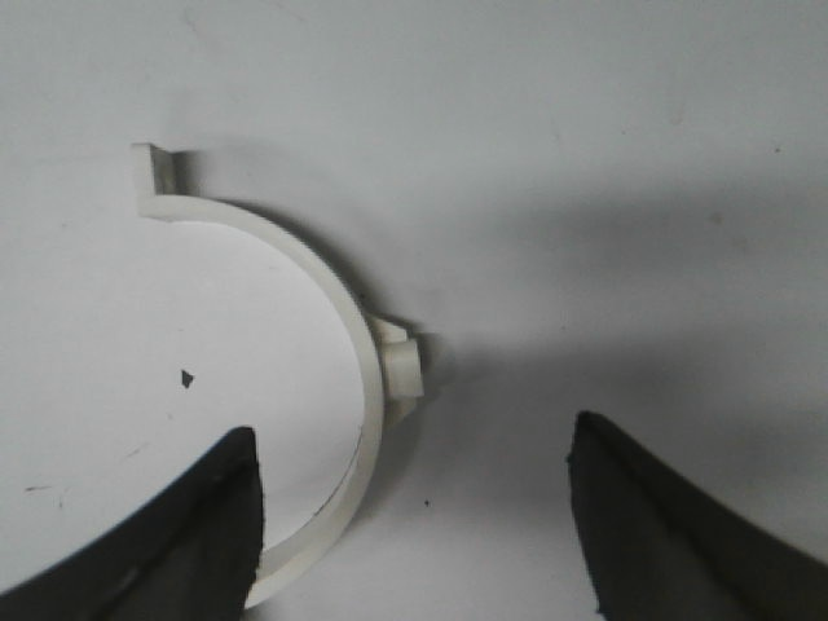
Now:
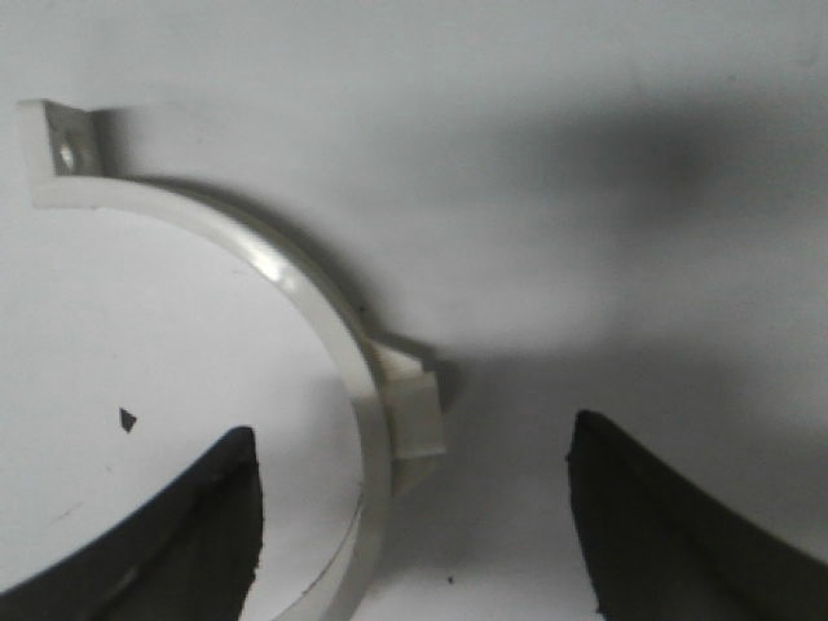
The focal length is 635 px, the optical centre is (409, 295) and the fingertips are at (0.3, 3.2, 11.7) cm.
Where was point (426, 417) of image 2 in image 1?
[410, 370]
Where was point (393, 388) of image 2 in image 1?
[386, 349]
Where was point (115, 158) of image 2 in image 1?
[189, 185]
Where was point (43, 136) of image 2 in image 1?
[148, 168]
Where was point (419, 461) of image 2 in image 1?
[404, 401]
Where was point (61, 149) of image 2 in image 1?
[158, 177]
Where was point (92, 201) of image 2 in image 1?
[182, 212]
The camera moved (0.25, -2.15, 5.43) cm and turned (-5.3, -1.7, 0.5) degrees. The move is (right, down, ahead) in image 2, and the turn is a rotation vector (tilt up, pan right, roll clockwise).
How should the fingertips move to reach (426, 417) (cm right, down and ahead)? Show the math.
In image 1: (410, 370)
Lens distortion: small
With the camera's turn undone = (410, 370) rotated by (5.3, 1.7, -0.5) degrees = (429, 311)
Parallax in y = 311 - 417 = -106 px
Pixels from centre = 311 - 295 = 16 px
Depth = (focal length * move down - pixels from centre * move ahead) / parallax = (635 * (-2.15) - 16 * 5.43) / (-106) = (-1365.25 - 86.88) / (-106) = -1452.13 / (-106) = 13.7 cm
Right of the camera = (x - centre x) * depth / focal length = (426 - 409) * 13.7 / 635 = 0.4 cm
Down from the camera = (y - centre y) * depth / focal length = (417 - 295) * 13.7 / 635 = 2.6 cm
Offset = (right, down, depth) - fingertips = (0.4, 2.6, 13.7) - (0.3, 3.2, 11.7) = (0.1, -0.6, 2.0) cm
Between the fingers? no
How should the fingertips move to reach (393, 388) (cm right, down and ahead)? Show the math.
In image 1: (386, 349)
Lens distortion: small
With the camera's turn undone = (386, 349) rotated by (5.3, 1.7, -0.5) degrees = (405, 290)
Parallax in y = 290 - 388 = -98 px
Pixels from centre = 290 - 295 = -5 px
Depth = (focal length * move down - pixels from centre * move ahead) / parallax = (635 * (-2.15) - (-5) * 5.43) / (-98) = (-1365.25 - (-27.15)) / (-98) = -1338.1 / (-98) = 13.7 cm
Right of the camera = (x - centre x) * depth / focal length = (393 - 409) * 13.7 / 635 = -0.3 cm
Down from the camera = (y - centre y) * depth / focal length = (388 - 295) * 13.7 / 635 = 2.0 cm
Offset = (right, down, depth) - fingertips = (-0.3, 2.0, 13.7) - (0.3, 3.2, 11.7) = (-0.6, -1.2, 2.0) cm
Between the fingers? no
